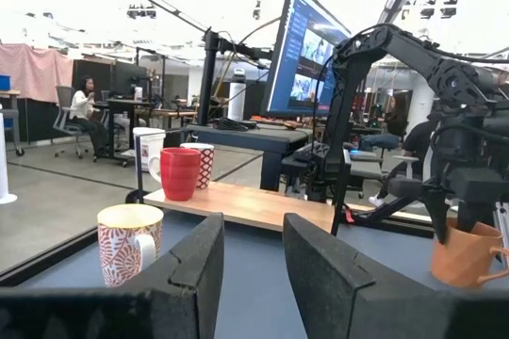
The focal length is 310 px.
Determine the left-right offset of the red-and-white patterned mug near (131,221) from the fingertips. Left by 5.2 inches.
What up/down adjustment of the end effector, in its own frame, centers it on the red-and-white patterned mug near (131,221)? Down by 5.3 inches.
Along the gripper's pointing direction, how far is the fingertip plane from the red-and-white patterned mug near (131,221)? 9.6 inches.
